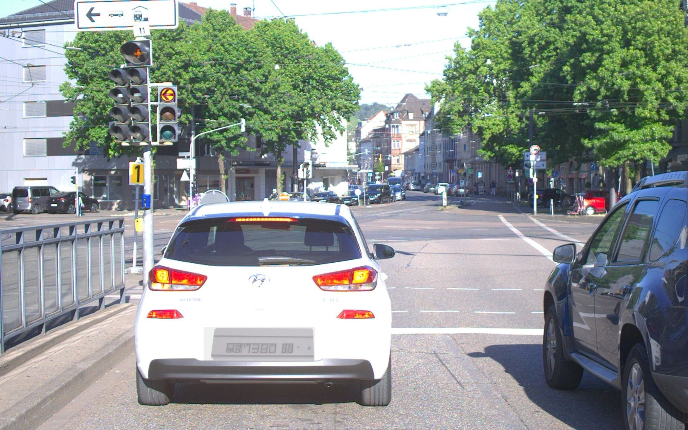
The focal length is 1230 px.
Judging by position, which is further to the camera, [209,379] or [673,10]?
[673,10]

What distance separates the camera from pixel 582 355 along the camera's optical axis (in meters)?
9.15

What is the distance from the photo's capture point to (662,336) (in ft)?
21.3

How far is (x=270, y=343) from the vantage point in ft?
26.5

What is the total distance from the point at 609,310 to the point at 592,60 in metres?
62.3

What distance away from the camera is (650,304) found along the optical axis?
6.75 meters

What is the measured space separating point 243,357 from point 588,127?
239ft

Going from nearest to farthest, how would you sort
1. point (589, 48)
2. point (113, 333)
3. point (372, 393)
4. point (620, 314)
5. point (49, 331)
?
point (620, 314) < point (372, 393) < point (49, 331) < point (113, 333) < point (589, 48)

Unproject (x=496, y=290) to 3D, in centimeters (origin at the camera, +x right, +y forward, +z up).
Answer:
(253, 2002, -130)

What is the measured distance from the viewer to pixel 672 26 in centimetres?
6412

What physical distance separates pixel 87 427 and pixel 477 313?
8.60 metres

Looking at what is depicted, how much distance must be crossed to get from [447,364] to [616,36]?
186 ft

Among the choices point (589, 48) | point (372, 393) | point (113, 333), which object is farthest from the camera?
point (589, 48)

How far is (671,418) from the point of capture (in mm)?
6618

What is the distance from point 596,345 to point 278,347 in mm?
2214

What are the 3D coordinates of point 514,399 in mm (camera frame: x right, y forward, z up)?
(1299, 9230, -1411)

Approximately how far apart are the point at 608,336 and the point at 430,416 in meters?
1.35

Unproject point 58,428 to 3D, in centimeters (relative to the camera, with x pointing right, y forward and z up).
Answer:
(-186, 806, -142)

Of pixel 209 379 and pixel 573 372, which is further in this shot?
pixel 573 372

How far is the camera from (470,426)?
812 centimetres

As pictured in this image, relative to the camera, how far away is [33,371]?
9442mm

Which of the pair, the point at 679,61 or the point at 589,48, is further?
the point at 589,48

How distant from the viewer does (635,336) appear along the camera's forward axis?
7.20 m
